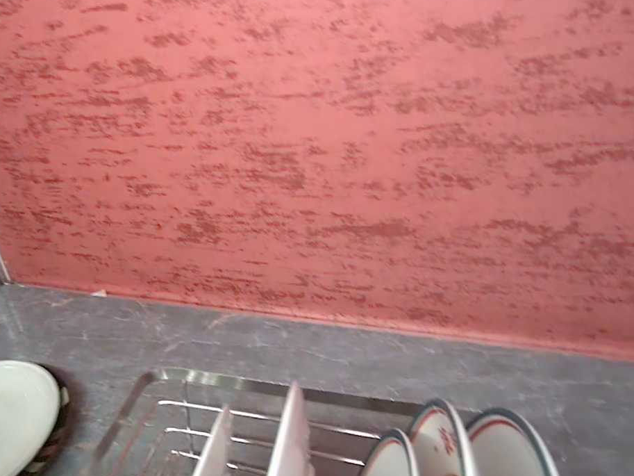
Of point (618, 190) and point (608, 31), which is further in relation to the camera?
point (618, 190)

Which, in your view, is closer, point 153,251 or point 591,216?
point 591,216

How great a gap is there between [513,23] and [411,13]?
87mm

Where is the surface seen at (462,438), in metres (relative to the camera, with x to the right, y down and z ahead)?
(0.064, 0.087, 0.231)

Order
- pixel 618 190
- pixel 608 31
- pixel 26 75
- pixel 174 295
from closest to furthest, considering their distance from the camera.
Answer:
pixel 608 31
pixel 618 190
pixel 26 75
pixel 174 295

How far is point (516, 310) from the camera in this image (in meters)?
0.610

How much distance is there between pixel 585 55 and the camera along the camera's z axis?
0.483m

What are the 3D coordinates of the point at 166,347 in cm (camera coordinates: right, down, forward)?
(-20.5, 13.9, 59.8)

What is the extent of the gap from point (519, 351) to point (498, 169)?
201 millimetres

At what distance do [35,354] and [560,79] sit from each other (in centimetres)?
67.6

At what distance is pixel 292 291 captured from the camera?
660 millimetres

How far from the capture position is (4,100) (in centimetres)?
60.8

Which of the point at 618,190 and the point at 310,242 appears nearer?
the point at 618,190

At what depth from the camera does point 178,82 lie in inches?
21.68

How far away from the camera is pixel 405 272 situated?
613 mm

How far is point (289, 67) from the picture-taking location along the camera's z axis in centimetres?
52.3

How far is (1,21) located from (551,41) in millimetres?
622

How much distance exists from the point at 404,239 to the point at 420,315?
0.105 m

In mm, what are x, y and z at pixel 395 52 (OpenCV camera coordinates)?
(69, -168, 501)

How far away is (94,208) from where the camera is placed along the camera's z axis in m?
0.662

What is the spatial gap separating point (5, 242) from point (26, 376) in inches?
13.33

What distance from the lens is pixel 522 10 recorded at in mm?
473

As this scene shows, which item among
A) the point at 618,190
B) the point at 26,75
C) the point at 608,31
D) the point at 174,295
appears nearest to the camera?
the point at 608,31
